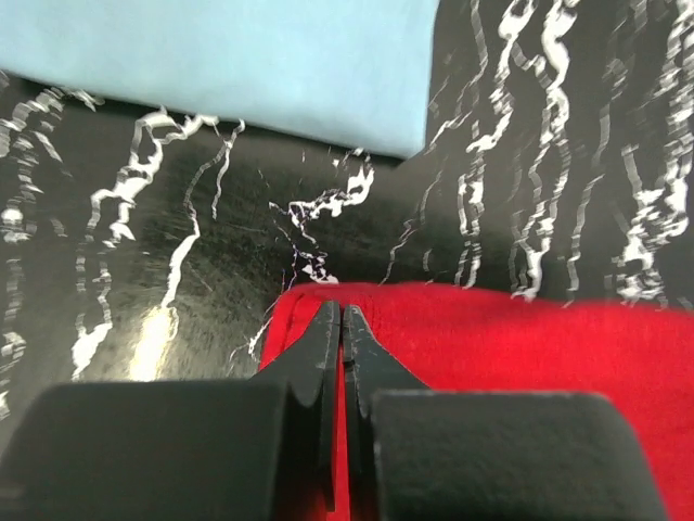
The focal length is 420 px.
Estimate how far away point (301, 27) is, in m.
0.259
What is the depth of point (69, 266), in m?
0.245
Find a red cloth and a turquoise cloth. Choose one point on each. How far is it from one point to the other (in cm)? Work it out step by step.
Red cloth: at (457, 326), depth ≈ 26.9 cm
Turquoise cloth: at (333, 71), depth ≈ 26.3 cm
Offset in the image plane ≈ 17.8 cm
Depth offset = 26.9 − 26.3 = 0.6 cm
Straight-line distance = √(offset in the image plane² + depth offset²) = √(17.8² + 0.6²) = 17.8 cm
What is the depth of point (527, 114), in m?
0.330
